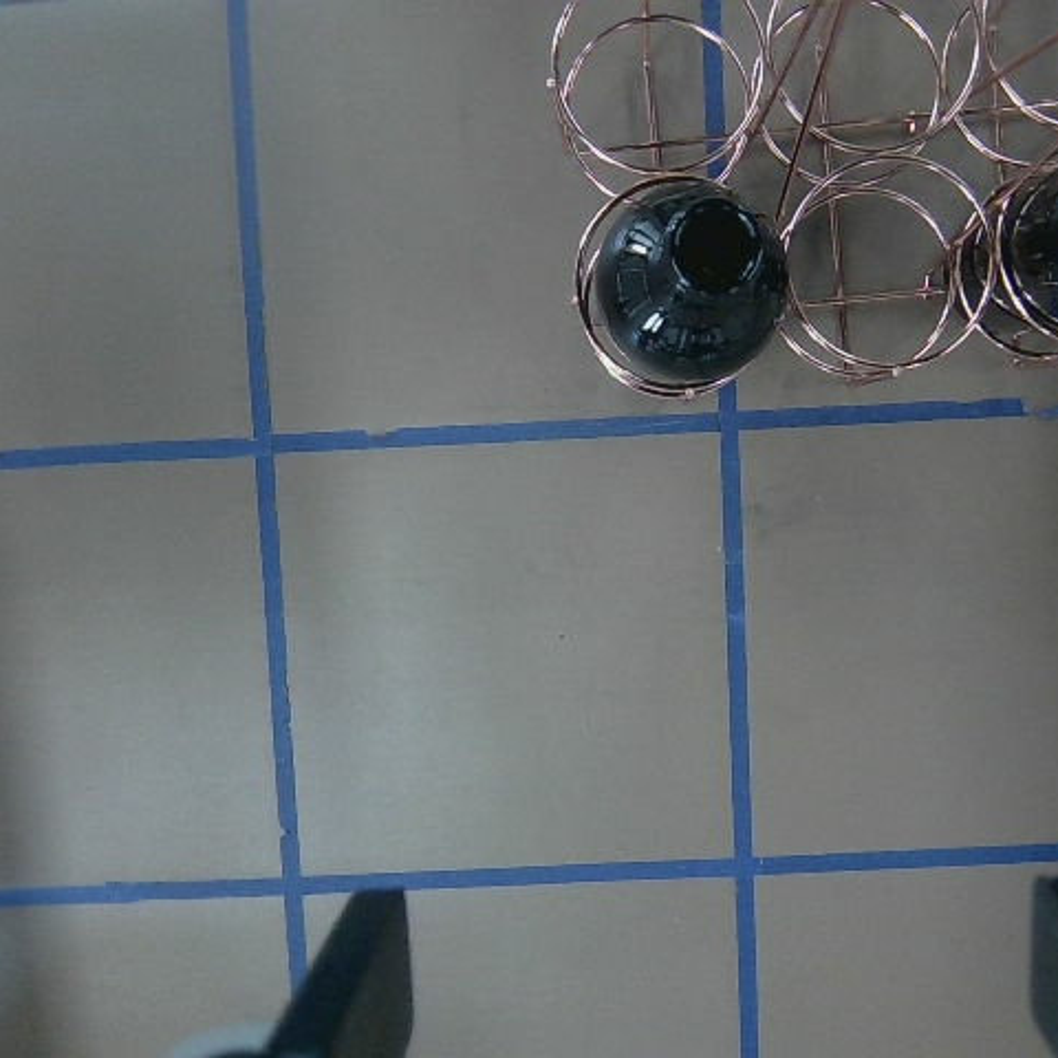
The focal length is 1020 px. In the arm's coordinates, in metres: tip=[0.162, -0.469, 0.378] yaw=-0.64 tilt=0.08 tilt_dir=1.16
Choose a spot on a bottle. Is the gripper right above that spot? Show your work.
Bottle: pixel (688, 276)
Spot straight below the gripper: (676, 627)
Offset right in the image ≈ 0.002 m
Offset up in the image ≈ 0.125 m
Image right, in the arm's axes = (cos(yaw), sin(yaw)) = (cos(-0.64), sin(-0.64)) = (0.802, -0.597)
Image up, in the arm's axes = (-sin(yaw), cos(yaw)) = (0.597, 0.802)
Move = offset right · image right + offset up · image up = 0.002 · (0.802, -0.597) + 0.125 · (0.597, 0.802) = (0.076, 0.099) m
Goal = tip + move = (0.162, -0.469) + (0.076, 0.099) = (0.238, -0.370) m
Length of the move = √(0.076² + 0.099²) = 0.125 m
Lined up (within 0.02 m)? 0.125 ≥ 0.02, so no
